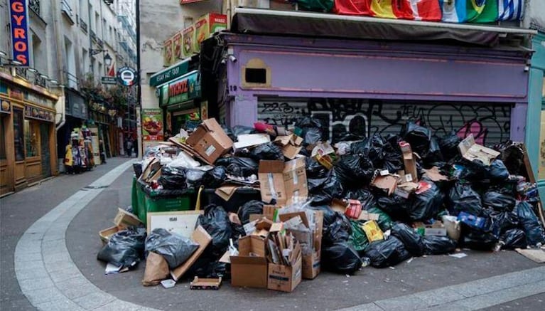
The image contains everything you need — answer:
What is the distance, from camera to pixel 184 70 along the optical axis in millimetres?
9617

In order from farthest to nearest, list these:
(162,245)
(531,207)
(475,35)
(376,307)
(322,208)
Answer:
(475,35) → (531,207) → (322,208) → (162,245) → (376,307)

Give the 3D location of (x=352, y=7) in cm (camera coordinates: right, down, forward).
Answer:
(149, -274, 703)

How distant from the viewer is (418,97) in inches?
298

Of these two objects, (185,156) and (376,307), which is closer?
(376,307)

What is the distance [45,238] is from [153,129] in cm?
855

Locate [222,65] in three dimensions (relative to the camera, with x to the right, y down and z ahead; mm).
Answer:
(-967, -1755, 7383)

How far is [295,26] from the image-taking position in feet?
21.9

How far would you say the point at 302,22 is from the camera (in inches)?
264

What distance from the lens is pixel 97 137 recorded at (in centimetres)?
1928

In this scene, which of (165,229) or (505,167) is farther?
(505,167)

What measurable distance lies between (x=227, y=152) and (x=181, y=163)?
26.7 inches

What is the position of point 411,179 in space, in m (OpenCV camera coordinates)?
(2.11, 0.37, 5.74)

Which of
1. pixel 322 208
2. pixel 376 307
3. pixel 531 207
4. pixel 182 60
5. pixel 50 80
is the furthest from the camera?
pixel 50 80

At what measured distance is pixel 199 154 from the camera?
5375 millimetres

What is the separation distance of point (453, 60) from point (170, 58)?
8652 millimetres

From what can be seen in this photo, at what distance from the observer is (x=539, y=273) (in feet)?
14.6

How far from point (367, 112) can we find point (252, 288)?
4771 millimetres

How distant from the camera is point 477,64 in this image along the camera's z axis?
7.78 m

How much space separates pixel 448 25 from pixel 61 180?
12527 mm

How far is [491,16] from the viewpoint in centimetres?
780

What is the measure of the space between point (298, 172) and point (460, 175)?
2744mm

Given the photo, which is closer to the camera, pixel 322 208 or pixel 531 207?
pixel 322 208
